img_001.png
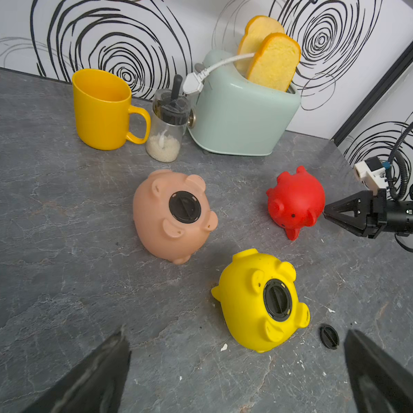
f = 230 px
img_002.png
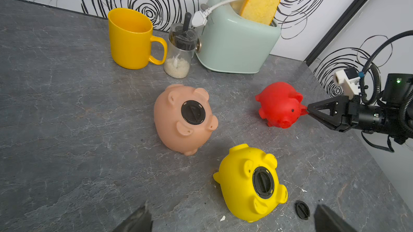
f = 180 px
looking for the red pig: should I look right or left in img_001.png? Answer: right
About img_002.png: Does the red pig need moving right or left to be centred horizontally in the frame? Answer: left
